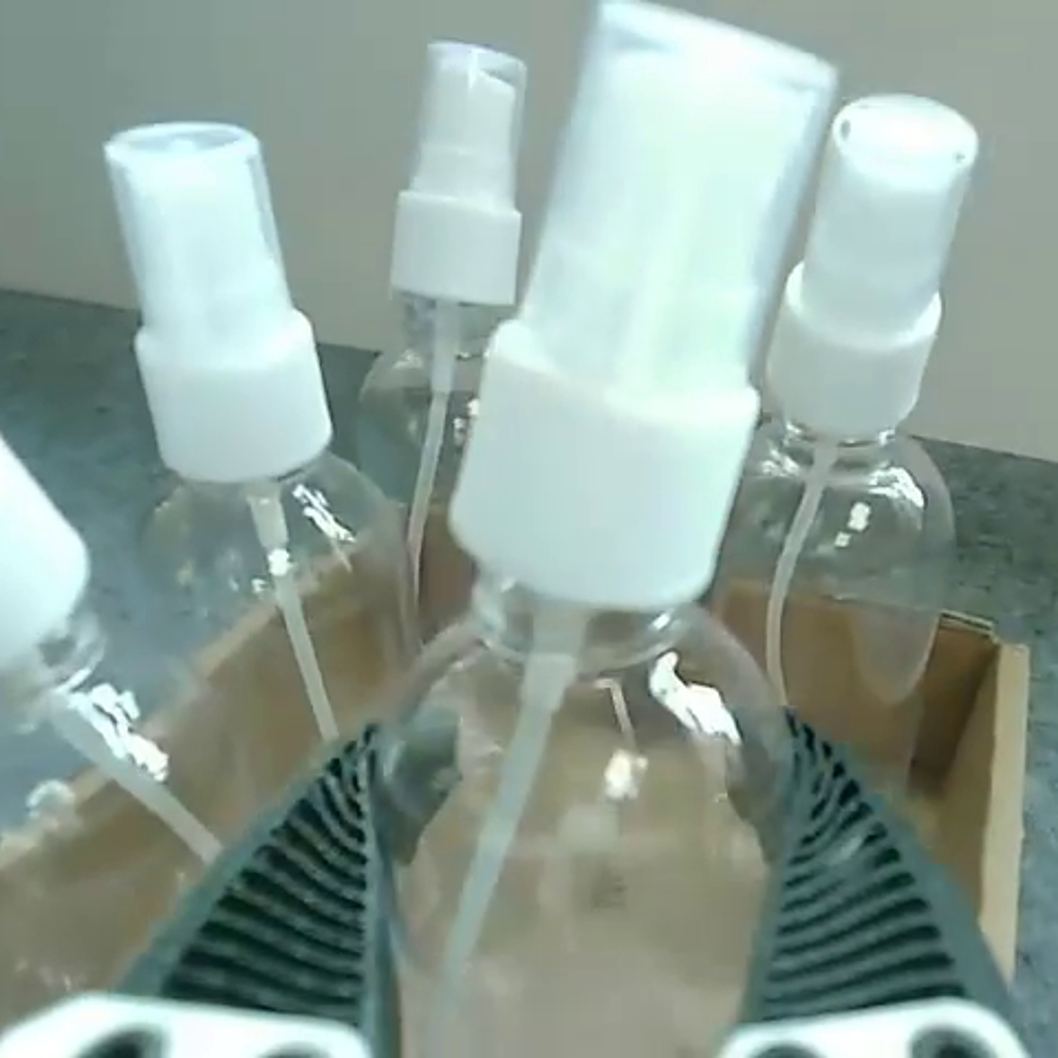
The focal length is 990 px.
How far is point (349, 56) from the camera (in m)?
0.365
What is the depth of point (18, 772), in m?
0.106
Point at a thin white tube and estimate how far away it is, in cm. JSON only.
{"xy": [827, 452], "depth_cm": 14.8}
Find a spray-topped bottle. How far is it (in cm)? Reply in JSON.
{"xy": [459, 219], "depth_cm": 16.9}
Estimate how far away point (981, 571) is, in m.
0.296
